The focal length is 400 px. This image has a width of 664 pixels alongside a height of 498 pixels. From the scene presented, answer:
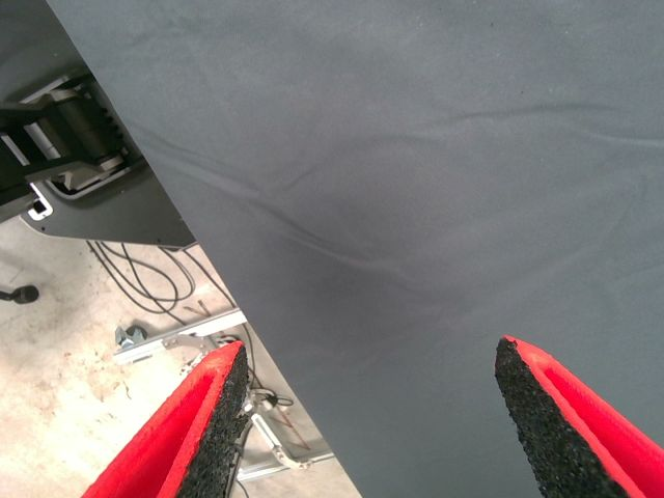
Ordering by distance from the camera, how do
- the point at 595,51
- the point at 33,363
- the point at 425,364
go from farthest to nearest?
the point at 33,363 → the point at 425,364 → the point at 595,51

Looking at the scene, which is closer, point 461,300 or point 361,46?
point 361,46

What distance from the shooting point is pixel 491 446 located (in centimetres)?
38.5

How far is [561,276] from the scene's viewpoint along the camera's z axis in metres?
0.30

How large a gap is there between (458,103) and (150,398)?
5.965 feet

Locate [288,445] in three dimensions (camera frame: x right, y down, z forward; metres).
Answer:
(-0.199, 0.830, 1.745)

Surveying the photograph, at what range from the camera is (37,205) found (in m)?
0.89

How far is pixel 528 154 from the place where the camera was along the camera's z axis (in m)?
0.26

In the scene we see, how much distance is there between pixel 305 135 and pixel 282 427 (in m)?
1.67

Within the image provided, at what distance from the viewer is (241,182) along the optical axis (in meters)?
0.28

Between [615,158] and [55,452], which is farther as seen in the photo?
[55,452]

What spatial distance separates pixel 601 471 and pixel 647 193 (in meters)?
0.28

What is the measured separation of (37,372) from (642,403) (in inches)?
79.59

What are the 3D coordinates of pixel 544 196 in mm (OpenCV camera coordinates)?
(144, -41, 273)

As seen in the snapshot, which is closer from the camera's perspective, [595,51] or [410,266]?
[595,51]

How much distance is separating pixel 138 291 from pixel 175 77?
4.501 feet

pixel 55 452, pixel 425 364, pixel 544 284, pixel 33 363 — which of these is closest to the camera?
pixel 544 284

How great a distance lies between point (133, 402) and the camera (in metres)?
1.70

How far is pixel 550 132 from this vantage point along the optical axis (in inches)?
10.00

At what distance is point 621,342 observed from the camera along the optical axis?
0.33 m

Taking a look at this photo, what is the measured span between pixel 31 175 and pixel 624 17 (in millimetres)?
665

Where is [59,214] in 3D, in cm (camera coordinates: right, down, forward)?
(-63.9, -9.8, 92.1)

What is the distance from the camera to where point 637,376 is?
0.34m
